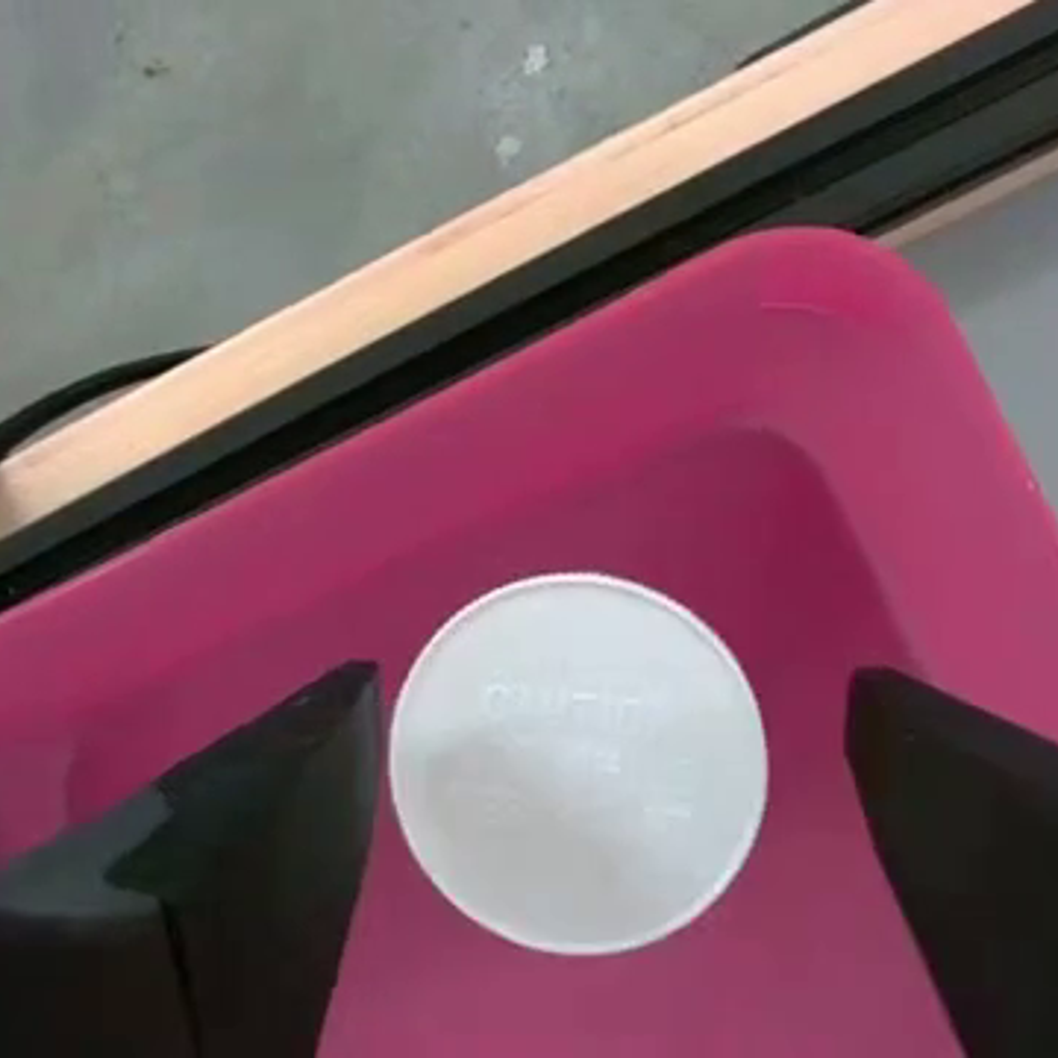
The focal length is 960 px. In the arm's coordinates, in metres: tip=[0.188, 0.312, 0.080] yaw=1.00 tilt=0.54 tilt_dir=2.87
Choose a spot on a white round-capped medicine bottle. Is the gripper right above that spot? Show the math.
White round-capped medicine bottle: pixel (583, 768)
Spot straight below the gripper: (622, 704)
Offset right in the picture: about -0.005 m
Offset up in the picture: about -0.008 m
Picture right, in the arm's axes = (cos(yaw), sin(yaw)) = (cos(1.00), sin(1.00)) = (0.540, 0.841)
Picture up, in the arm's axes = (-sin(yaw), cos(yaw)) = (-0.841, 0.540)
Move = offset right * picture right + offset up * picture up = -0.005 * (0.540, 0.841) + (-0.008) * (-0.841, 0.540) = (0.004, -0.009) m
Target = tip + move = (0.188, 0.312) + (0.004, -0.009) = (0.192, 0.303) m
Length of the move = sqrt(0.004^2 + (-0.009)^2) = 0.010 m
Lined up (within 0.02 m)? 0.010 < 0.02, so yes
